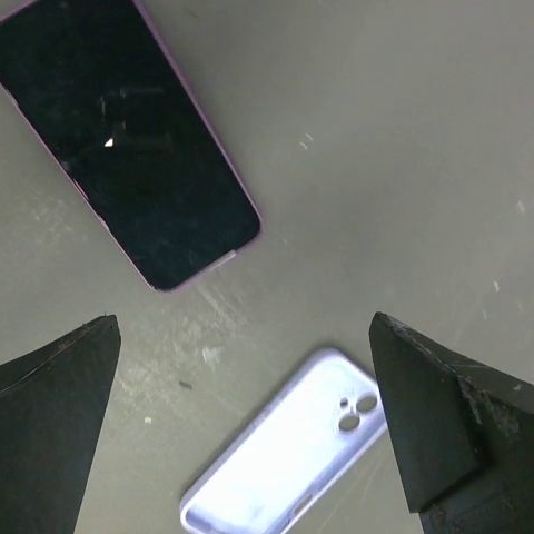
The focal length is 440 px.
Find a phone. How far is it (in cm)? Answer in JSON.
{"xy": [86, 67], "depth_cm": 19.3}
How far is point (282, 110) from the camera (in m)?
0.226
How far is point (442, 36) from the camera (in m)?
0.233
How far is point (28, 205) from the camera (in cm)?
21.3
